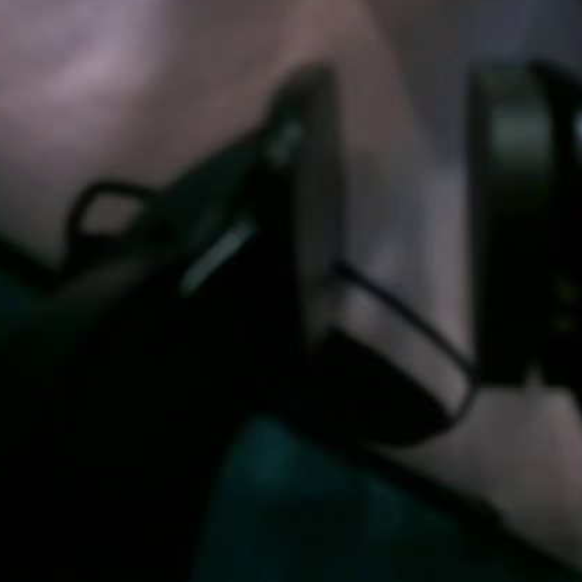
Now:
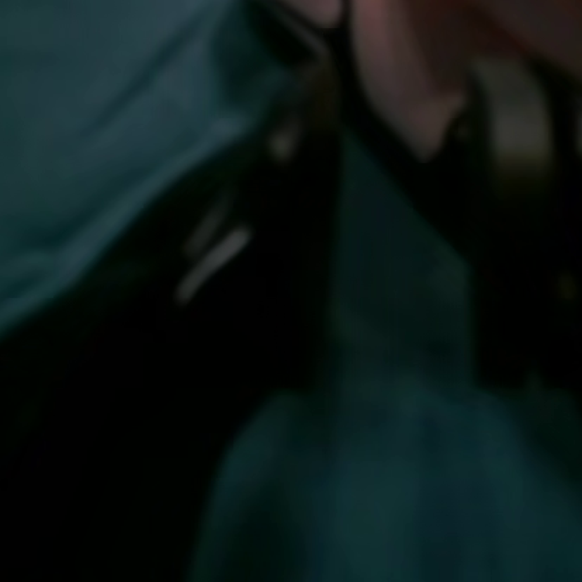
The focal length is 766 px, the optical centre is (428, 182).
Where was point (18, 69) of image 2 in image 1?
out of view
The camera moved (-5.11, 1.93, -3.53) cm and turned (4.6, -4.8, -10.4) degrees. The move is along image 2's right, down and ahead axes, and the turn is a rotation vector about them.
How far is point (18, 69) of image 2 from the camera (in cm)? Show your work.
Match in image 1: out of view, so can't triangulate
Depth ~ 14.1 cm
